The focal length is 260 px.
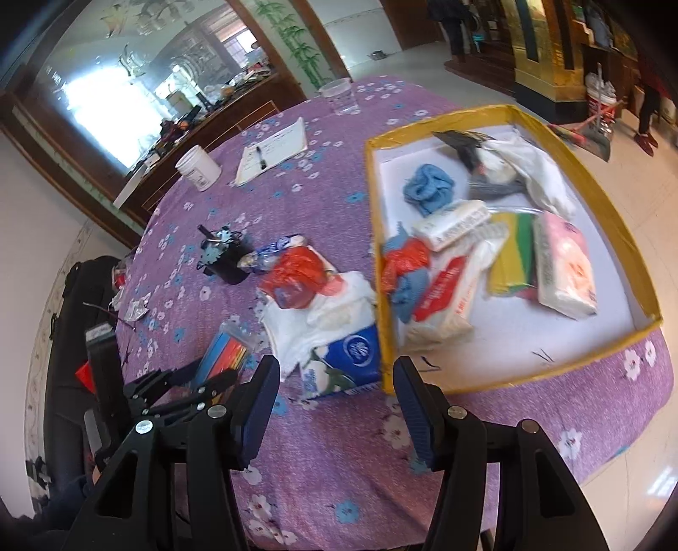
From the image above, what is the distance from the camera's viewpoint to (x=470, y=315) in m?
0.189

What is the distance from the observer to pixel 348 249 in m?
0.285

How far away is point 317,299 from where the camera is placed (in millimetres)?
219

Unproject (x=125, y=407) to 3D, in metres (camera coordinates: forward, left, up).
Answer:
(0.137, 0.161, -0.088)

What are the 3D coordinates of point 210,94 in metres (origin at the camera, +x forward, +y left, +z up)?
(0.928, 0.635, 1.013)

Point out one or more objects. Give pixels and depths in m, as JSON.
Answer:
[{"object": "tissue pack", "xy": [343, 360], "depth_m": 0.198}]

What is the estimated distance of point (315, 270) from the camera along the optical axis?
8.67 inches

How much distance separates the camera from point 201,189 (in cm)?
59.0

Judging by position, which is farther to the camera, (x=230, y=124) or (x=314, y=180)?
(x=230, y=124)

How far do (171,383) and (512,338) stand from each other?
0.334m

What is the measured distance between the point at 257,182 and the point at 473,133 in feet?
1.288

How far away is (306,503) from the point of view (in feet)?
0.537

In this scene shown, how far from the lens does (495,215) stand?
199 millimetres

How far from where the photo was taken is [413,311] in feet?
0.608

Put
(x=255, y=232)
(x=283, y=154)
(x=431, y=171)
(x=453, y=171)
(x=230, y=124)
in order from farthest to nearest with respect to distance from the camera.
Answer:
(x=230, y=124), (x=283, y=154), (x=255, y=232), (x=453, y=171), (x=431, y=171)

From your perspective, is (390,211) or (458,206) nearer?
(458,206)

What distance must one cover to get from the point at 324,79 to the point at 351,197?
4.111 ft

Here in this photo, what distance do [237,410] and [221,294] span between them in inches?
11.65
